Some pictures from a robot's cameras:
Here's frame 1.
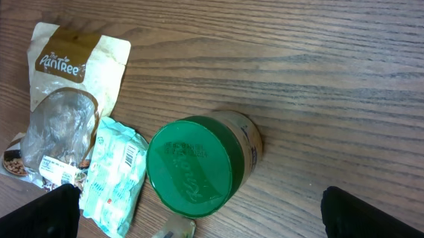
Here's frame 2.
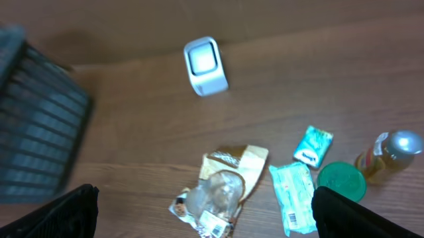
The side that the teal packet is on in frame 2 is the right.
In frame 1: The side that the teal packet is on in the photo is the left.
